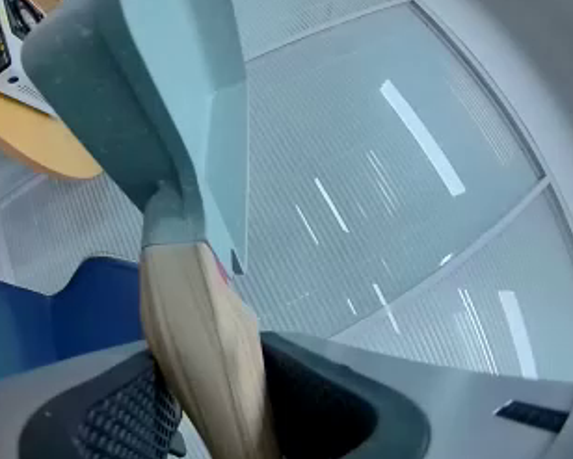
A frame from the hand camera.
Measured from the camera, the handle at <213, 396> is 8.0 centimeters away.
Measured from the camera, the point at <259, 346> is 9.8 centimeters away.
Measured from the camera, the point at <363, 201> is 97.0 centimeters away.
Measured from the camera, the point at <13, 223> is 80.8 centimeters away.
Measured from the camera, the point at <320, 25> is 106.8 centimeters away.
Measured from the camera, the point at <443, 188> is 100.2 centimeters away.
